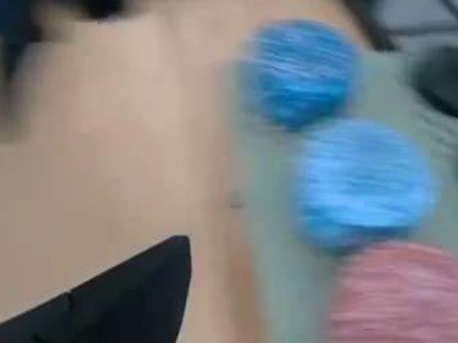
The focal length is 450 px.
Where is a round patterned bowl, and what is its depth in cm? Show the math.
Pixel: (367, 188)
Edges: (296, 198), (428, 162)
Apparent span = √((428 - 296)² + (198 - 162)²) = 137 px
Real span ≈ 6.3 cm
Distance = focal length · real span / apparent span = 450 · 6.3 / 137 = 20.7 cm
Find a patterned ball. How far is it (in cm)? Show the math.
Pixel: (307, 67)
Edges: (257, 79), (359, 66)
Apparent span = √((359 - 257)² + (79 - 66)²) = 103 px
Real span ≈ 5.5 cm
Distance = focal length · real span / apparent span = 450 · 5.5 / 103 = 24.0 cm
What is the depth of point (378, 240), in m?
0.186
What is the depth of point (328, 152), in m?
0.202
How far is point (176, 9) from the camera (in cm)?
54.3
